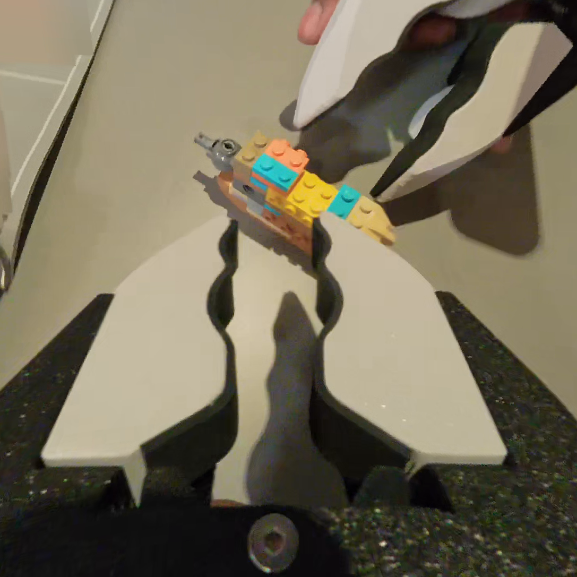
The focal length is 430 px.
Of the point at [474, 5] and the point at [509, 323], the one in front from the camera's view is the point at [474, 5].
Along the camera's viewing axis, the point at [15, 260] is 17.1 centimeters out.
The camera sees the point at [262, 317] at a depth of 18.2 centimeters.
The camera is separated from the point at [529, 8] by 16.7 centimeters.
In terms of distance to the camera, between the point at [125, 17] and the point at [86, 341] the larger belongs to the point at [125, 17].
